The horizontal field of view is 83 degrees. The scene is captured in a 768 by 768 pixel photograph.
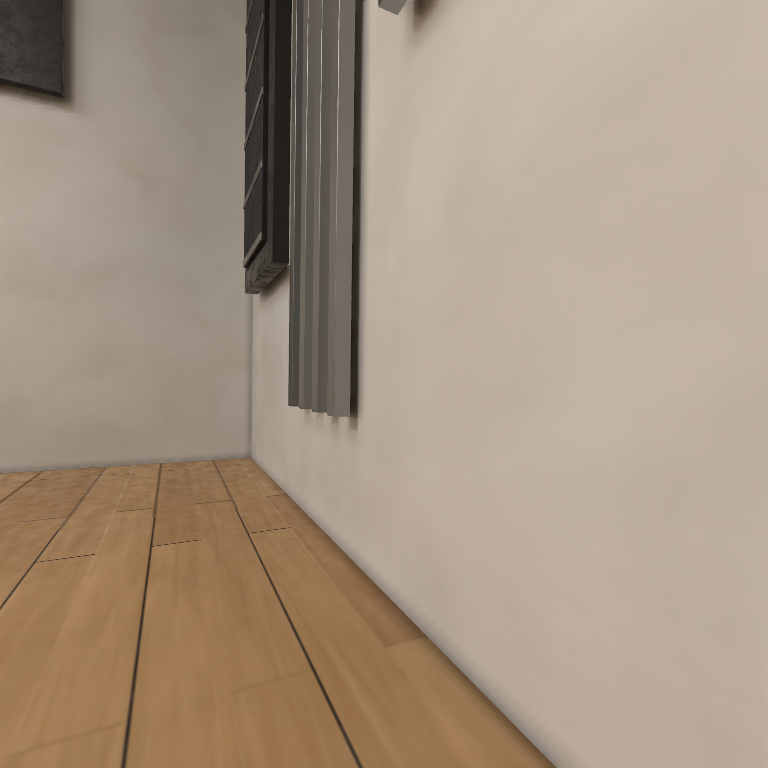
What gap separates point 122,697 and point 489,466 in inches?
23.24

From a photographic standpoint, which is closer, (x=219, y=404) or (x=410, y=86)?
(x=410, y=86)

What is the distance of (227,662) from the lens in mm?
667

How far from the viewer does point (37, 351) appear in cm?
197.0

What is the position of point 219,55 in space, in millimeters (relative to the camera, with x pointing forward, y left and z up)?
(2288, 866, 1729)

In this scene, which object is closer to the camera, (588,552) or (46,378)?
(588,552)

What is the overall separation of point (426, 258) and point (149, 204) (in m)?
1.989

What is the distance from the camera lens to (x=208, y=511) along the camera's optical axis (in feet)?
4.652

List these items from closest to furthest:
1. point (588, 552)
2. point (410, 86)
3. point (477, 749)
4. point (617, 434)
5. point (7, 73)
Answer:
point (617, 434) < point (588, 552) < point (477, 749) < point (410, 86) < point (7, 73)

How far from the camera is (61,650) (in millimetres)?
690

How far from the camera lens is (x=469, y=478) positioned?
639 millimetres

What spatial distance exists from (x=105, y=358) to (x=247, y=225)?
0.946 metres

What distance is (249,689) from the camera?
2.000 feet

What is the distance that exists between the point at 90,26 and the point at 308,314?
2.049 metres

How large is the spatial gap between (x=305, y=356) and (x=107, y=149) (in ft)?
5.689

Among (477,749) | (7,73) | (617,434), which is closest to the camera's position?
(617,434)

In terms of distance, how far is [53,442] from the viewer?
200.1cm

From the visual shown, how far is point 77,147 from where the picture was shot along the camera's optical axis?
2025mm

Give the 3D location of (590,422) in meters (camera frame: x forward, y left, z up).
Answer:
(0.455, -0.216, -0.040)

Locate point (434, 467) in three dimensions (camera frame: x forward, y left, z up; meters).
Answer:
(0.724, -0.084, -0.139)

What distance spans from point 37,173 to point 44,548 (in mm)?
1764

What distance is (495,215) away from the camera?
1.942ft
